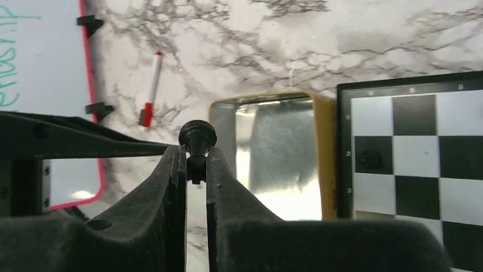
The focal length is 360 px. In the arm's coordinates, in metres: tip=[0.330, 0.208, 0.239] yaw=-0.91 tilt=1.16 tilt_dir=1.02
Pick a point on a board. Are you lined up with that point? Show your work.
Board: at (450, 144)
Where the gripper would land if lowered vertically: (357, 160)
Gap right in the picture: about 0.069 m
Gap up in the picture: about 0.011 m
Picture right, in the arm's axes = (cos(yaw), sin(yaw)) = (cos(-0.91), sin(-0.91)) = (0.614, -0.790)
Picture up, in the arm's axes = (-sin(yaw), cos(yaw)) = (0.790, 0.614)
Move = gap right * picture right + gap up * picture up = 0.069 * (0.614, -0.790) + 0.011 * (0.790, 0.614) = (0.051, -0.048) m
Target = tip + move = (0.330, 0.208) + (0.051, -0.048) = (0.381, 0.160) m
Length of the move = sqrt(0.051^2 + (-0.048)^2) = 0.070 m
Lined up (within 0.02 m)? 0.070 >= 0.02, so no
